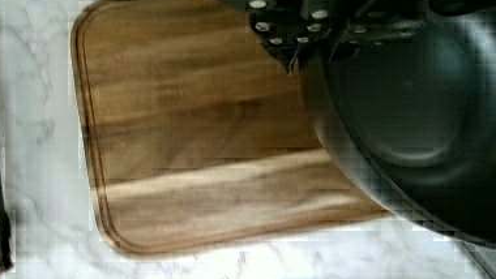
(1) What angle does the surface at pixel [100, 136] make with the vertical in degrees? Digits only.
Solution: 89
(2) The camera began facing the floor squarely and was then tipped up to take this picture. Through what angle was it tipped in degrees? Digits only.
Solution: 8
